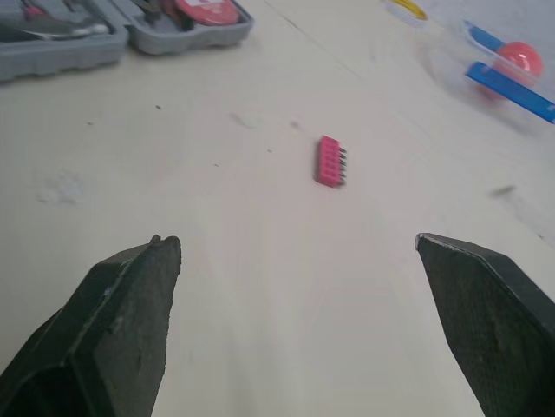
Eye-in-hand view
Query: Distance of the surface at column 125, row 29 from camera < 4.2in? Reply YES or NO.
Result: NO.
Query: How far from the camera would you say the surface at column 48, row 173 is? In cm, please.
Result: Roughly 17.9cm from the viewpoint.
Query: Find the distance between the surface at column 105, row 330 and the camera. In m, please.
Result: Estimated at 0.056m.
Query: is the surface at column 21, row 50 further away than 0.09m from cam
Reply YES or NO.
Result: YES.
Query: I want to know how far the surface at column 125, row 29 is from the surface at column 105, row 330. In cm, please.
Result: Roughly 24.9cm in a straight line.
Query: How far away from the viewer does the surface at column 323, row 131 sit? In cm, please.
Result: 29.4cm from the camera.
